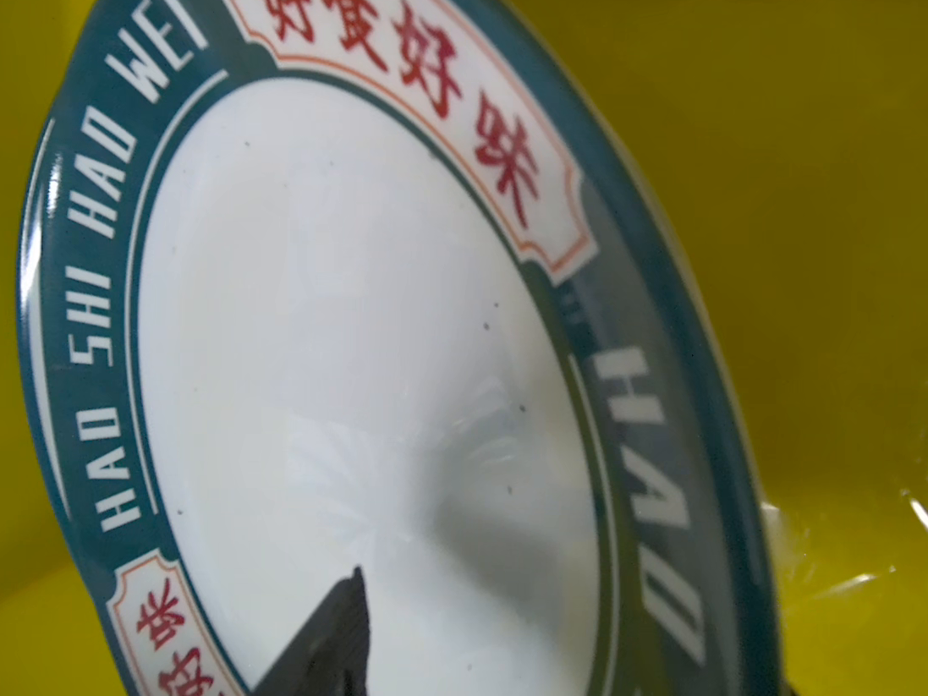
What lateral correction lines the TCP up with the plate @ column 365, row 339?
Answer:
From here, 2.8 cm left.
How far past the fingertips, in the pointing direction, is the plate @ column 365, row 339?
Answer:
Close to 3.5 cm.
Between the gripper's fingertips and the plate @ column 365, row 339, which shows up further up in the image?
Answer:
In the image, the plate @ column 365, row 339 appears further up.
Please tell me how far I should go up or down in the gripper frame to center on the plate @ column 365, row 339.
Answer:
The gripper should go 2.7 cm up.
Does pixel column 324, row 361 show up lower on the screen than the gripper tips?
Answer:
No.
